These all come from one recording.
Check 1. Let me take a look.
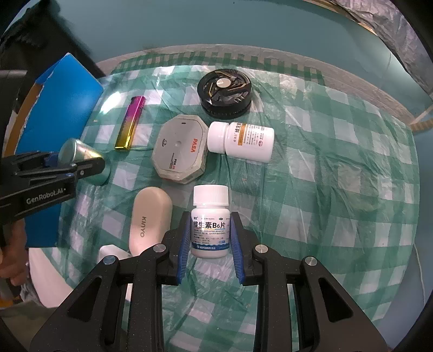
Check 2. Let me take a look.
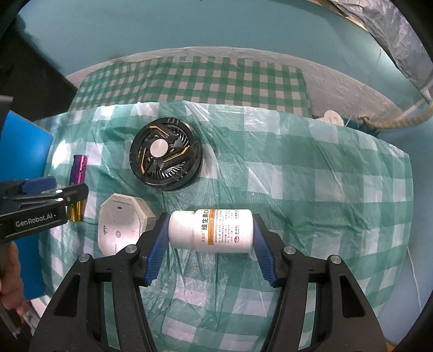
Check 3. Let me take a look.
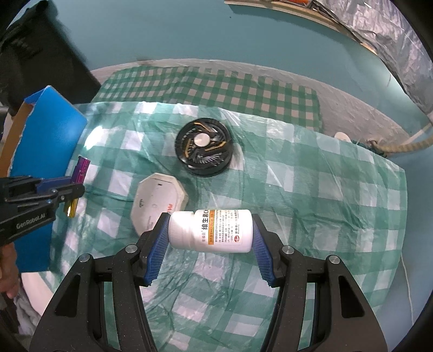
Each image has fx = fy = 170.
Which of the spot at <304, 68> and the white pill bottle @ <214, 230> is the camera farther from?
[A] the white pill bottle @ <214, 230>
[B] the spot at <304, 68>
B
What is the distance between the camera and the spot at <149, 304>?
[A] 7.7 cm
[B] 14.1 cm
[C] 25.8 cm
B
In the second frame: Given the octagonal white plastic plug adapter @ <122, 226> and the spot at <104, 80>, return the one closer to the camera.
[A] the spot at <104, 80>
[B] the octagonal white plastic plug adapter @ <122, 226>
B
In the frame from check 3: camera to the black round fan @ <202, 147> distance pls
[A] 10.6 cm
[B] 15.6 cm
B
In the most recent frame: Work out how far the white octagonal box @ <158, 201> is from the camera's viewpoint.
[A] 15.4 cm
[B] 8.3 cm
A
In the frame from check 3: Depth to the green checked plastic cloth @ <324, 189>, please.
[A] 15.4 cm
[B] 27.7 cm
A
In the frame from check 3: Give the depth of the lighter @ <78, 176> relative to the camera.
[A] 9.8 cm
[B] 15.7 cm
B
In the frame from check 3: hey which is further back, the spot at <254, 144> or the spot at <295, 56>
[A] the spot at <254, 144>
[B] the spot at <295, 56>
B
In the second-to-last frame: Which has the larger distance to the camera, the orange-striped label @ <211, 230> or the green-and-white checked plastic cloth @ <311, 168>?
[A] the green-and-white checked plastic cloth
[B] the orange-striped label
A
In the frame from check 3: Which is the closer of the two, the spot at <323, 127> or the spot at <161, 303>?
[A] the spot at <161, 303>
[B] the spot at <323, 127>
A
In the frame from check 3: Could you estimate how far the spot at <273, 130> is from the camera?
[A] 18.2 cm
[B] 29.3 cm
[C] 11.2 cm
A
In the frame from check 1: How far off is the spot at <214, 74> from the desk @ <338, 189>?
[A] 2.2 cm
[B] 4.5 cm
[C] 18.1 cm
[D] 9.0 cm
C
